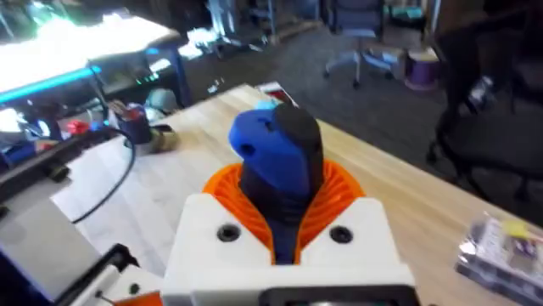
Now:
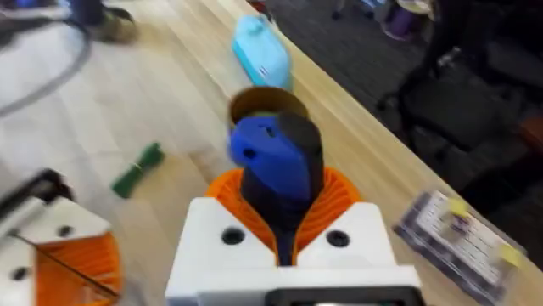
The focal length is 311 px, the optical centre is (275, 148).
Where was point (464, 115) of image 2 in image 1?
[517, 141]
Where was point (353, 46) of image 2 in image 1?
[383, 107]
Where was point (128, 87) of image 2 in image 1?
[176, 184]
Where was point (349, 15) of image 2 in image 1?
[369, 81]
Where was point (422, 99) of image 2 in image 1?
[464, 137]
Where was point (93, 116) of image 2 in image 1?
[150, 215]
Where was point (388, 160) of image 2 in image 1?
[429, 198]
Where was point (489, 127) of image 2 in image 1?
out of view
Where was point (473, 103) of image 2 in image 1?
[524, 127]
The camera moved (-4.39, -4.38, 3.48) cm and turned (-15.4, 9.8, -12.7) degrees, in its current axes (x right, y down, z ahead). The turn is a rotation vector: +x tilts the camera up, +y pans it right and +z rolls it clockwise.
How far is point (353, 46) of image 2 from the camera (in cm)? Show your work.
In image 1: (383, 107)
Lens distortion: small
Corrected for the turn = (383, 107) rotated by (15.4, -9.8, 12.7) degrees = (347, 42)
Disparity in x = 347 - 353 = -6 px, too small to triangulate
Estimated depth: about 255.2 cm
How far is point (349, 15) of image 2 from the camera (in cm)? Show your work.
In image 1: (369, 81)
Lens distortion: small
Corrected for the turn = (369, 81) rotated by (15.4, -9.8, 12.7) degrees = (342, 10)
Disparity in x = 342 - 349 = -7 px, too small to triangulate
Estimated depth: about 285.6 cm
